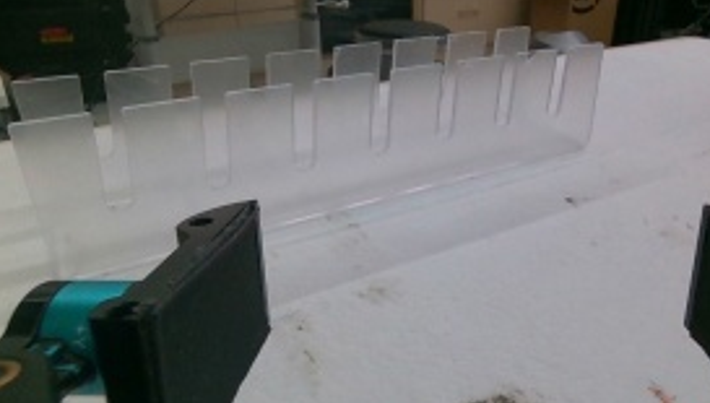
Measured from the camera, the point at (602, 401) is 167 millimeters away.
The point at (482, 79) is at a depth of 290 millimeters.
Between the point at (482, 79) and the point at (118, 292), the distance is 244 millimeters.
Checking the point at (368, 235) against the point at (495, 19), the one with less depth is the point at (368, 235).
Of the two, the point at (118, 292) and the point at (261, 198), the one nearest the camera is the point at (118, 292).
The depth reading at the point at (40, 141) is 215 millimeters.
